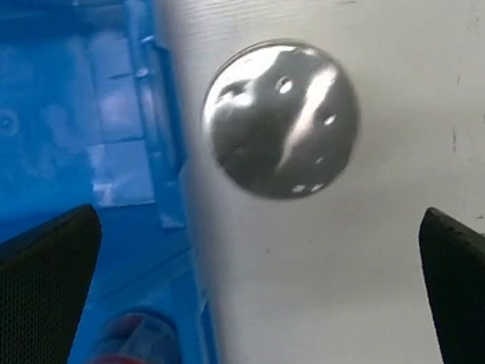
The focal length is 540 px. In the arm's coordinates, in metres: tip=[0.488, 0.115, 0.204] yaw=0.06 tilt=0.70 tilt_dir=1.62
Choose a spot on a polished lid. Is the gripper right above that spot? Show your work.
Polished lid: pixel (281, 117)
Going straight down, the gripper lands at: (270, 126)
Gap right in the picture ≈ 0.006 m
Gap up in the picture ≈ 0.007 m
Picture right, in the arm's axes = (cos(yaw), sin(yaw)) = (cos(0.06), sin(0.06)) = (0.998, 0.060)
Picture up, in the arm's axes = (-sin(yaw), cos(yaw)) = (-0.060, 0.998)
Move = gap right × picture right + gap up × picture up = 0.006 × (0.998, 0.060) + 0.007 × (-0.060, 0.998) = (0.006, 0.007) m
Target = tip + move = (0.488, 0.115) + (0.006, 0.007) = (0.494, 0.122) m
Length of the move = √(0.006² + 0.007²) = 0.009 m
Lined up (within 0.02 m)? 0.009 < 0.02, so yes
